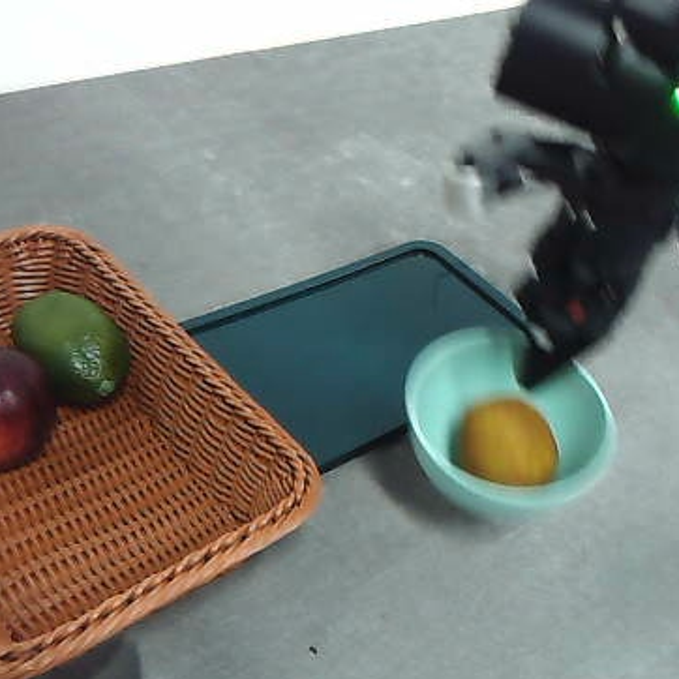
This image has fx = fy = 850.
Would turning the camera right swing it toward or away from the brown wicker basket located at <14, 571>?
away from

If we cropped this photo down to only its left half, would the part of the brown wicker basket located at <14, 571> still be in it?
yes

